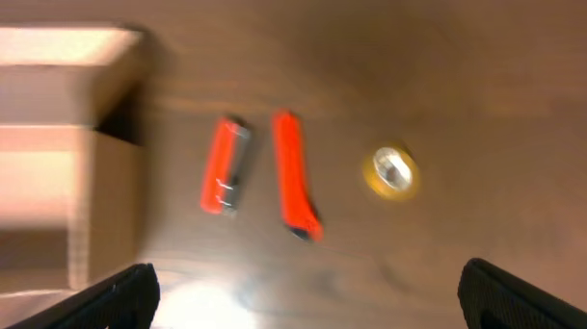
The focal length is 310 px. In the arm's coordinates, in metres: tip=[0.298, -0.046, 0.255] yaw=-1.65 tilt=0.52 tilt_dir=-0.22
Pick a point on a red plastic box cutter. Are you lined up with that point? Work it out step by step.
Red plastic box cutter: at (222, 181)
Where the gripper would land: (288, 222)
Gap right in the picture: about -0.076 m
Gap up in the picture: about 0.047 m
Picture right, in the arm's axes = (cos(yaw), sin(yaw)) = (cos(-1.65), sin(-1.65)) = (-0.079, -0.997)
Picture up, in the arm's axes = (-sin(yaw), cos(yaw)) = (0.997, -0.079)
Move = gap right * picture right + gap up * picture up = -0.076 * (-0.079, -0.997) + 0.047 * (0.997, -0.079) = (0.053, 0.072) m
New position = tip + move = (0.298, -0.046) + (0.053, 0.072) = (0.351, 0.026) m
Distance to move = sqrt(0.053^2 + 0.072^2) = 0.089 m
Lined up (within 0.02 m)? 0.089 >= 0.02, so no
